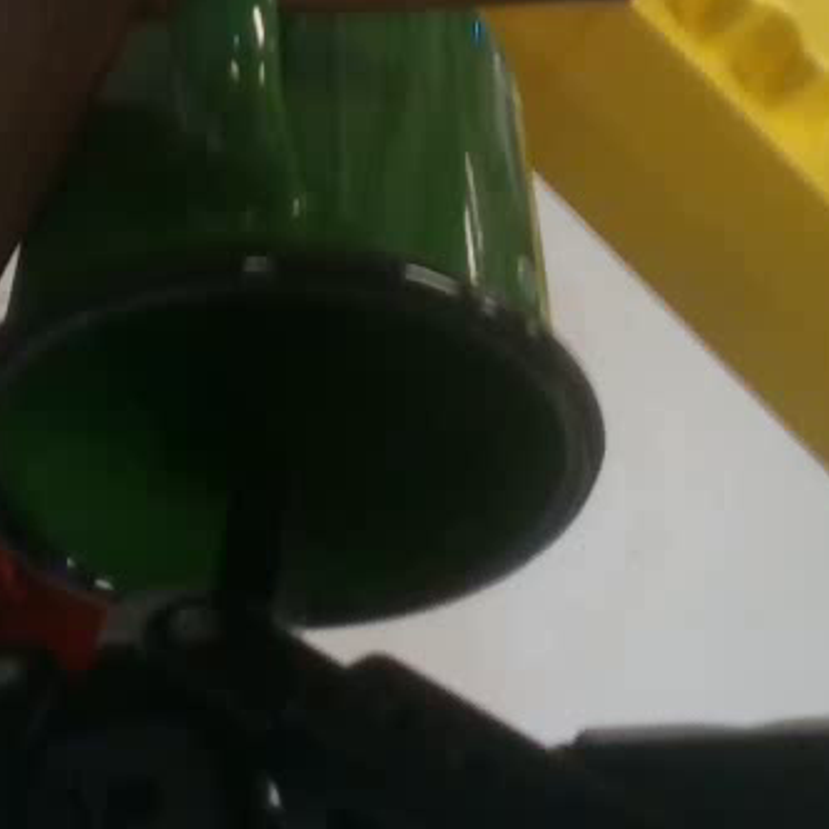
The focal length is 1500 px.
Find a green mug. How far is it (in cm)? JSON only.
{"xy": [282, 280], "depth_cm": 17.8}
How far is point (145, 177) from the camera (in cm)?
18.9
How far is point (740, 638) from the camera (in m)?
0.497
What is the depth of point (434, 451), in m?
0.236
